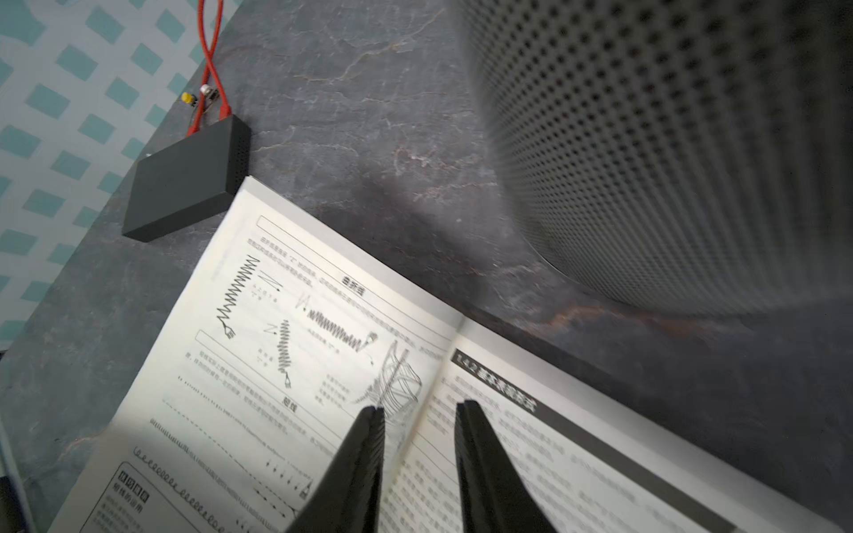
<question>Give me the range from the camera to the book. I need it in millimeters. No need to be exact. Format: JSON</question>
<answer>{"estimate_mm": 182}</answer>
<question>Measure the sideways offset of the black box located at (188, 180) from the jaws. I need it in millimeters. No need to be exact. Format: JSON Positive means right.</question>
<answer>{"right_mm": -262}</answer>
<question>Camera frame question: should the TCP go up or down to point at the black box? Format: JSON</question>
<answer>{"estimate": "up"}</answer>
